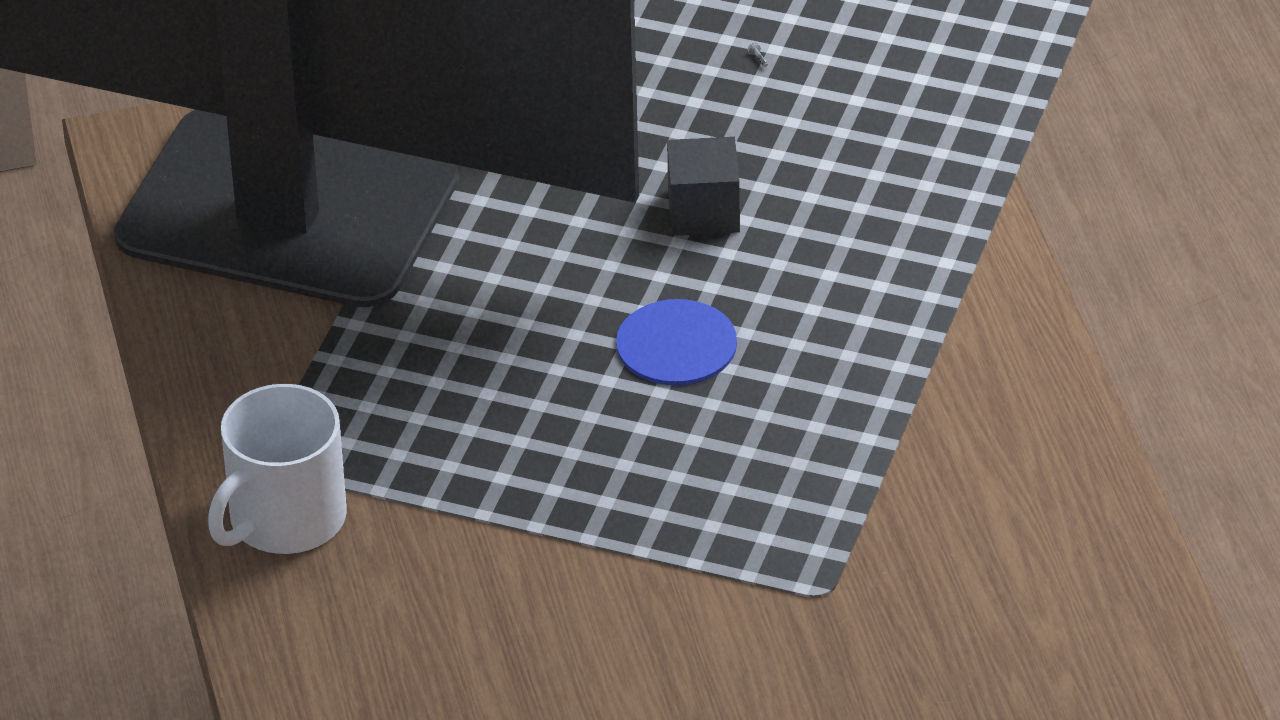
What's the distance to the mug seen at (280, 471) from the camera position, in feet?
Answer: 11.4 feet
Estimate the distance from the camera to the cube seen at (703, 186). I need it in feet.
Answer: 12.2 feet
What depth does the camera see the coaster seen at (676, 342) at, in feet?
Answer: 12.1 feet
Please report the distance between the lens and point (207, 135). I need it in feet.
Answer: 12.6 feet
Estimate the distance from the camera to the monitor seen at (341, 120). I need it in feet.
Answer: 12.2 feet
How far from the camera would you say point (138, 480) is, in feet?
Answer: 15.0 feet
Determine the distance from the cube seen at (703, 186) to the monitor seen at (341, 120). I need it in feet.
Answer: 0.9 feet
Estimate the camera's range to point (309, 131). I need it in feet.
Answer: 12.2 feet
